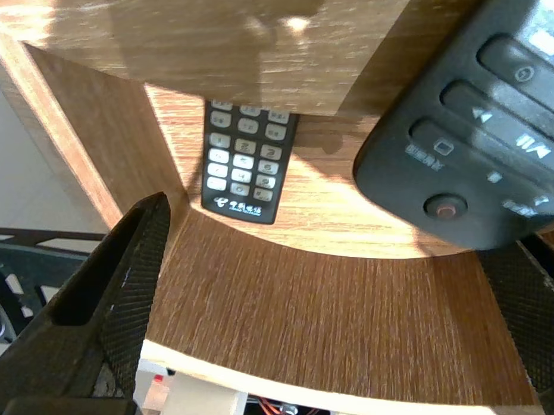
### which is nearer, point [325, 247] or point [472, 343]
point [472, 343]

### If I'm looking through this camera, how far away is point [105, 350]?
7.3 cm

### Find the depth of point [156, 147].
23.3 cm

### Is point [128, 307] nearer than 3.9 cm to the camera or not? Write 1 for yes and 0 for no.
0

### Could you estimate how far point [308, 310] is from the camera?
26.7 cm

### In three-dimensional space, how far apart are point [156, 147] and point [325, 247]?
14.3 cm

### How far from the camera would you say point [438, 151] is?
8.3 cm

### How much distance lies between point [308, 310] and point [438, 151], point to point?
20.3 cm

